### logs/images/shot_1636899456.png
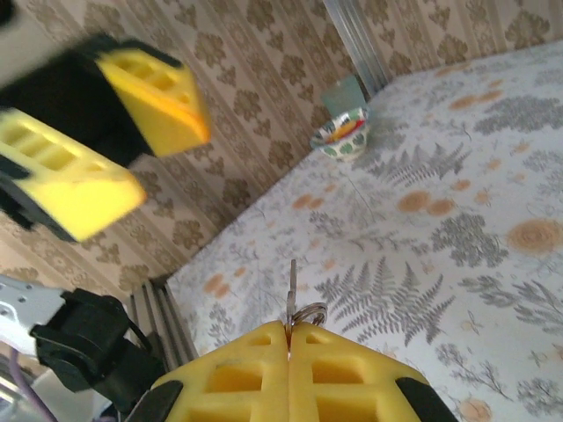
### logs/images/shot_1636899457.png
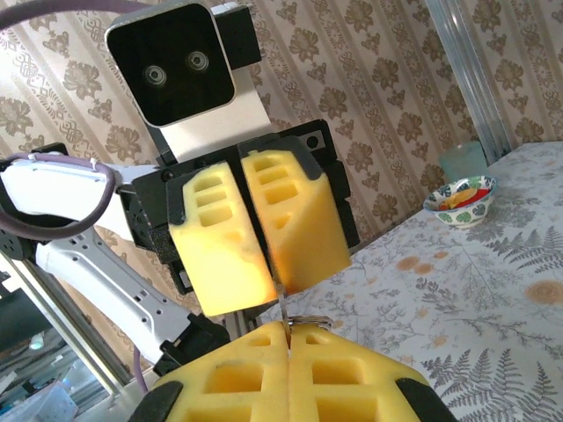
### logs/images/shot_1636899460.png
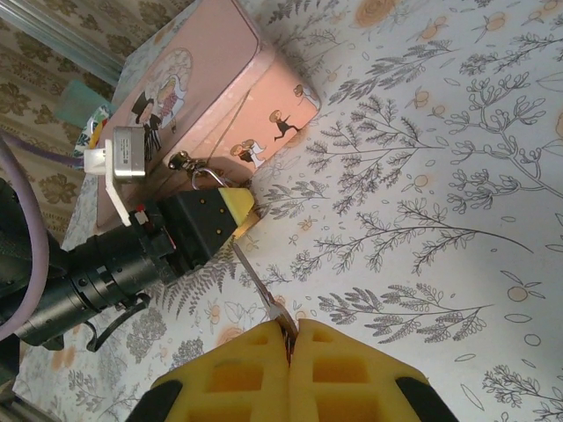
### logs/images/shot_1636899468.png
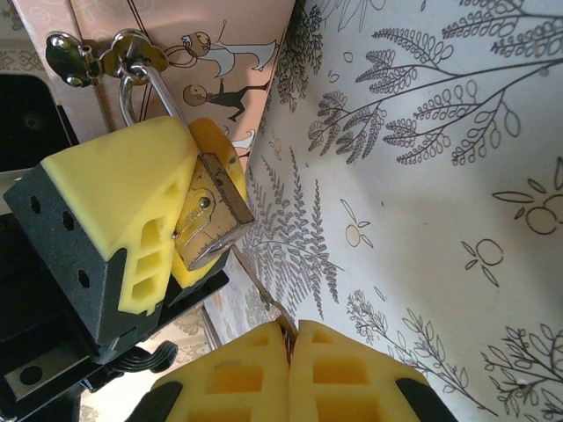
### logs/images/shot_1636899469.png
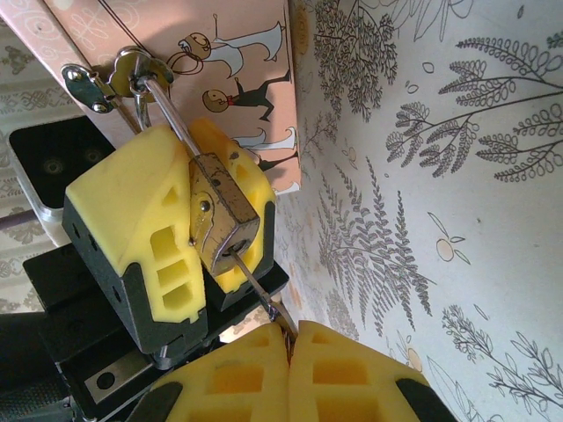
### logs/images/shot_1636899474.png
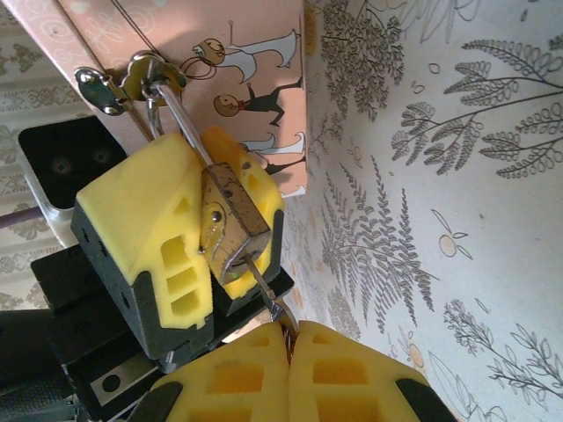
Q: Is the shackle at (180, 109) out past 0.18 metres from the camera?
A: No
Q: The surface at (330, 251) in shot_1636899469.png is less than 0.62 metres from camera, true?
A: Yes
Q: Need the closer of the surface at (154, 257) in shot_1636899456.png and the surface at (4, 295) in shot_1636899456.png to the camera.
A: The surface at (4, 295) in shot_1636899456.png
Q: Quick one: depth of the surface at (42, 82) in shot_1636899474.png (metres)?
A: 0.609 metres
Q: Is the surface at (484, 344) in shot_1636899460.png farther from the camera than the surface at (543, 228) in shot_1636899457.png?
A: No
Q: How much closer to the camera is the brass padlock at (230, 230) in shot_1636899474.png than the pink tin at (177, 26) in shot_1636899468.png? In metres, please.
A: 0.024 metres
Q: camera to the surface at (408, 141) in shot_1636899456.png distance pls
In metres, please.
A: 0.553 metres
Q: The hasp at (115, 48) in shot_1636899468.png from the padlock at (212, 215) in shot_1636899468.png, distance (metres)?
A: 0.067 metres
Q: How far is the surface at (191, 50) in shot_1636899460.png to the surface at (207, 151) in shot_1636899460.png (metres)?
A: 0.115 metres
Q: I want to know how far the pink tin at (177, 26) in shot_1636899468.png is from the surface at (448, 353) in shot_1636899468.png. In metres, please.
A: 0.130 metres
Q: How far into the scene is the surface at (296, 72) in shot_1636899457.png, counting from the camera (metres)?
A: 0.730 metres
